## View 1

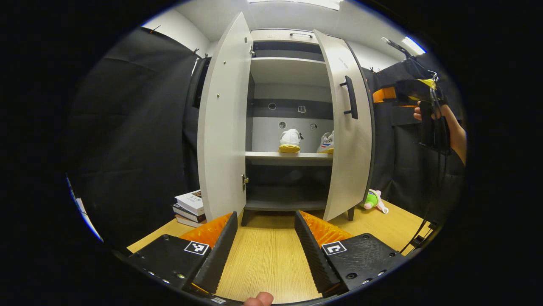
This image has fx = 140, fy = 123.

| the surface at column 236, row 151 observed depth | 0.368 m |
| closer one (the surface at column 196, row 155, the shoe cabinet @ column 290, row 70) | The shoe cabinet @ column 290, row 70 |
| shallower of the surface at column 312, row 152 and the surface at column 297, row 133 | The surface at column 297, row 133 |
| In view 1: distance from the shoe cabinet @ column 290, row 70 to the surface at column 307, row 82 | 0.163 m |
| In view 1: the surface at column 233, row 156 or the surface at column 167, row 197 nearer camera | The surface at column 233, row 156 |
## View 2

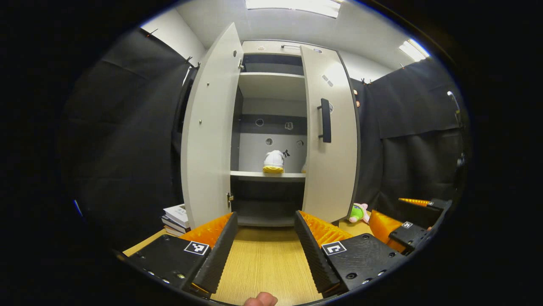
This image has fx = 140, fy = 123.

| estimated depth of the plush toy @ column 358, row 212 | 0.517 m |
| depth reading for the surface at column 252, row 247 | 0.408 m |
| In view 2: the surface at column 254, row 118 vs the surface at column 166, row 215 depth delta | 0.304 m |
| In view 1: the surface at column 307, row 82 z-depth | 0.638 m |
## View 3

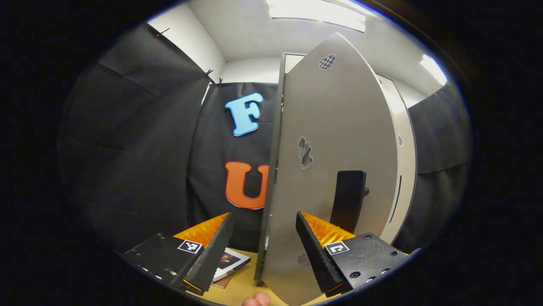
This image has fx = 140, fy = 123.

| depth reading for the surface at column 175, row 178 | 0.575 m |
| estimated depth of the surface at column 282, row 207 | 0.259 m |
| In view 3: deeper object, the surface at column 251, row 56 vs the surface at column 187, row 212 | The surface at column 251, row 56 |
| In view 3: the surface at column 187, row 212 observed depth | 0.632 m |
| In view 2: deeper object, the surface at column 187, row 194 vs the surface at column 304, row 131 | The surface at column 304, row 131 |
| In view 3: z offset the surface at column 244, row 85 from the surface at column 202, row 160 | 0.218 m |
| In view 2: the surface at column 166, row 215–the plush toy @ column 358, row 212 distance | 0.919 m |
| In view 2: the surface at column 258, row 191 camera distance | 0.695 m |
